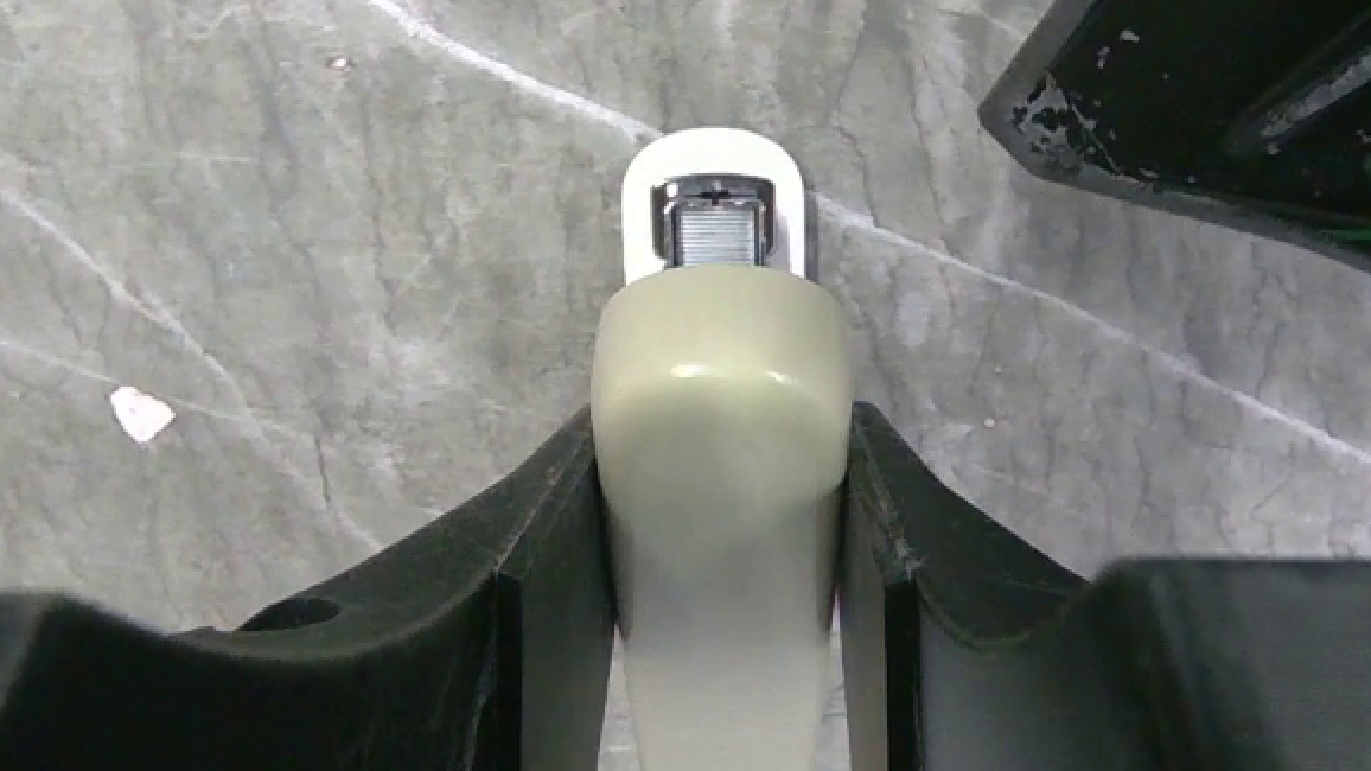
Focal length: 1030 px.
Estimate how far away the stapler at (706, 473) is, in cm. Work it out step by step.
Actual size: about 2.7 cm
Endpoints: (598, 473), (845, 473)
Size in pixels = 845 - 598 = 247 px
Distance from the camera = focal length * actual size / size in pixels = 1030 * 2.7 / 247 = 11.3 cm
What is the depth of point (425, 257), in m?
0.173
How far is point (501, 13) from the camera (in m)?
0.165
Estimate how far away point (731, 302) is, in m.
0.110
